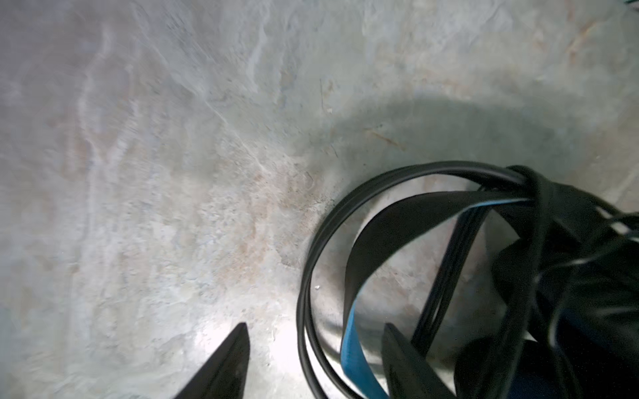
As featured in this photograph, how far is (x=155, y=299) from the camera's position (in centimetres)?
14.8

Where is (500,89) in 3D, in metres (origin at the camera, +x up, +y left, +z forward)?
(0.075, -0.130, 0.156)

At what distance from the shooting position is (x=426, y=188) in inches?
6.28

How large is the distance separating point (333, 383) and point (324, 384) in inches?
0.47

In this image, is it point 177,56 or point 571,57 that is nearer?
point 177,56

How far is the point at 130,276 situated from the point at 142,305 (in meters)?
0.020

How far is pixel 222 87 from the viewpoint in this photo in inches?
5.34

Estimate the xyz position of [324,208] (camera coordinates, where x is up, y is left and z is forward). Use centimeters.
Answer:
(-0.2, -0.7, 15.3)

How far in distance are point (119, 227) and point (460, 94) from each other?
0.780 feet

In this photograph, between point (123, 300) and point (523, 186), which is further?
point (123, 300)

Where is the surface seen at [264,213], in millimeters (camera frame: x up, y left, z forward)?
(-6, 33, 149)

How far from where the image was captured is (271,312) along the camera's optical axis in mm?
159

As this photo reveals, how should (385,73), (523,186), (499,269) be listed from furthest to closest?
(499,269)
(385,73)
(523,186)

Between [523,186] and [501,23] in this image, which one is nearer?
[523,186]

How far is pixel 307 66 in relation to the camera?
0.140 m

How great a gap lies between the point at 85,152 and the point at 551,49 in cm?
31.1

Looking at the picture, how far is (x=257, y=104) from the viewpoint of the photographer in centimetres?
13.9

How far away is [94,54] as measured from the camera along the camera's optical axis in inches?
4.95

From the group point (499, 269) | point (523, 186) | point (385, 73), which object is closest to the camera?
point (523, 186)

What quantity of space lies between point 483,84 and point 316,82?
0.117 meters

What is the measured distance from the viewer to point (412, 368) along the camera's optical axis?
6.4 centimetres

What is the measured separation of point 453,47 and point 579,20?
3.78 inches

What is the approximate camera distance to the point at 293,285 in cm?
15.8
